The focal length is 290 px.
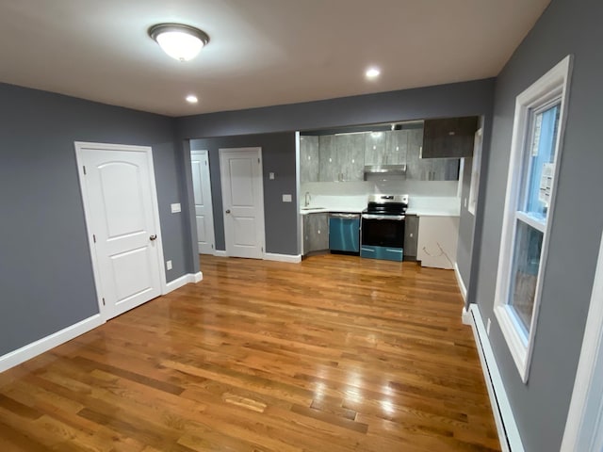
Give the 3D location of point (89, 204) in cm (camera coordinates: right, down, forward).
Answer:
(-223, -22, 304)

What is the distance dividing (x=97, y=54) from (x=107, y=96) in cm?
118

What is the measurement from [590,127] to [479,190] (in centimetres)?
190

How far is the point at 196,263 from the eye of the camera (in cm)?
439

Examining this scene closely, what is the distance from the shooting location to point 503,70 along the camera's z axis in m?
2.28

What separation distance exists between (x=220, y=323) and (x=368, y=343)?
161cm

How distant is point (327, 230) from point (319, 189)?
3.26 feet

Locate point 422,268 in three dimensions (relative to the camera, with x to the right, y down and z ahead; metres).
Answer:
(1.98, 0.70, 4.73)

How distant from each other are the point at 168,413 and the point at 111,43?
7.90 feet

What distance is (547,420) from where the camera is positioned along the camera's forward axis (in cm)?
120

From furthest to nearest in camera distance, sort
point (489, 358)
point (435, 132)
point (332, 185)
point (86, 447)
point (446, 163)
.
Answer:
point (332, 185) > point (446, 163) > point (435, 132) > point (489, 358) > point (86, 447)

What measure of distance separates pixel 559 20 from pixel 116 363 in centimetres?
373

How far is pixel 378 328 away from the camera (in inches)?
118

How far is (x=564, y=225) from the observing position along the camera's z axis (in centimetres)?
116

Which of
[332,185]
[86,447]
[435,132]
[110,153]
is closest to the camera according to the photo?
[86,447]

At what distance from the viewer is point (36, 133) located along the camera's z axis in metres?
2.59

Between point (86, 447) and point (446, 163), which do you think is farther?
point (446, 163)

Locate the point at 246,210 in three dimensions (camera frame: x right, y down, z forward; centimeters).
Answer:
(-102, -29, 533)

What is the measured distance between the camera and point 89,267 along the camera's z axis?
121 inches

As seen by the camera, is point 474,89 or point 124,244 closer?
point 474,89

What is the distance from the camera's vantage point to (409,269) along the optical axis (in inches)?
184

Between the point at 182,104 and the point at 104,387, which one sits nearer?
the point at 104,387

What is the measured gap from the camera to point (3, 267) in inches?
95.3
